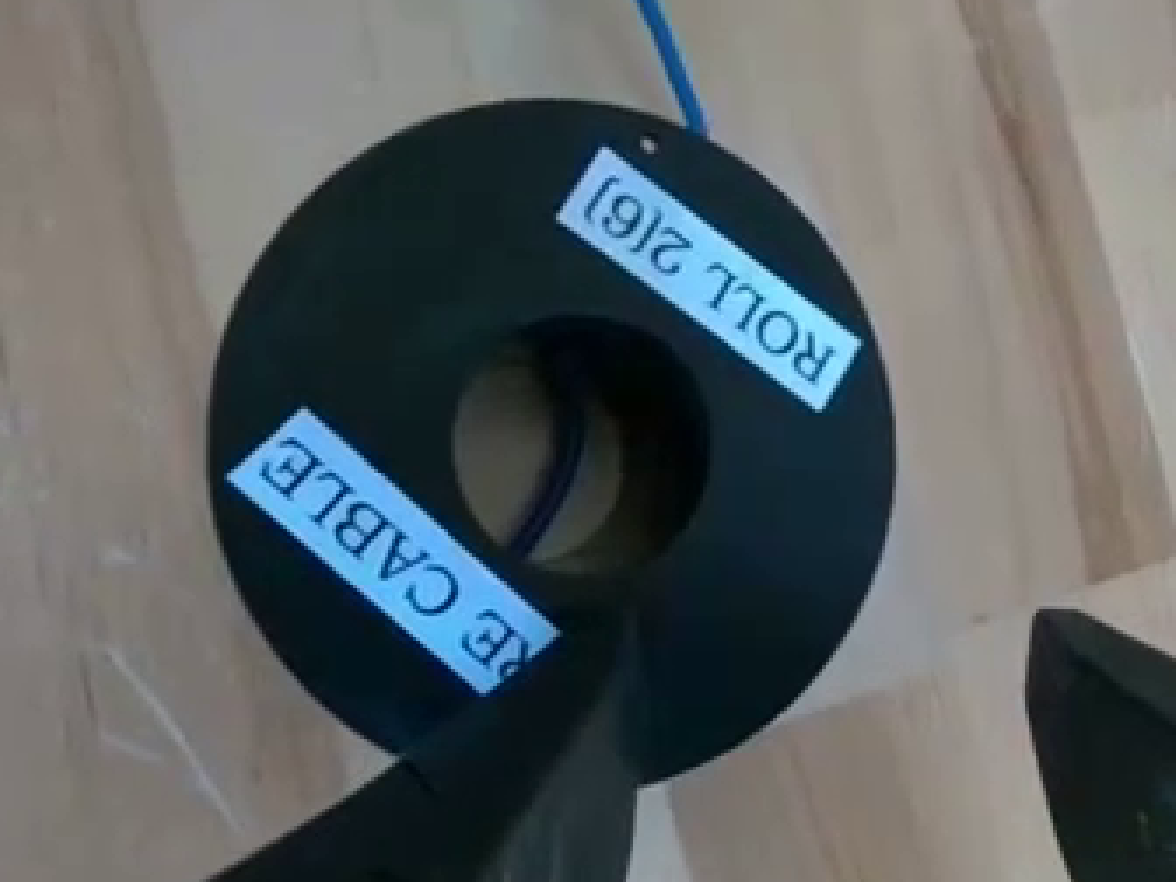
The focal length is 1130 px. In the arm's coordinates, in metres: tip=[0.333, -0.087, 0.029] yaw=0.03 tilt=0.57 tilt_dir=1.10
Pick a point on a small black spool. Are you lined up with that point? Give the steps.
Small black spool: at (554, 432)
Where the gripper would land: (744, 658)
Offset right in the image ~ -0.025 m
Offset up in the image ~ 0.025 m
Image right, in the arm's axes = (cos(yaw), sin(yaw)) = (cos(0.03), sin(0.03)) = (1.000, 0.030)
Image up, in the arm's axes = (-sin(yaw), cos(yaw)) = (-0.030, 1.000)
Move = offset right * image right + offset up * image up = -0.025 * (1.000, 0.030) + 0.025 * (-0.030, 1.000) = (-0.026, 0.024) m
Goal = tip + move = (0.333, -0.087) + (-0.026, 0.024) = (0.307, -0.063) m
Distance to move = sqrt((-0.026)**2 + 0.024**2) = 0.035 m
Lined up (within 0.02 m)? 0.035 >= 0.02, so no
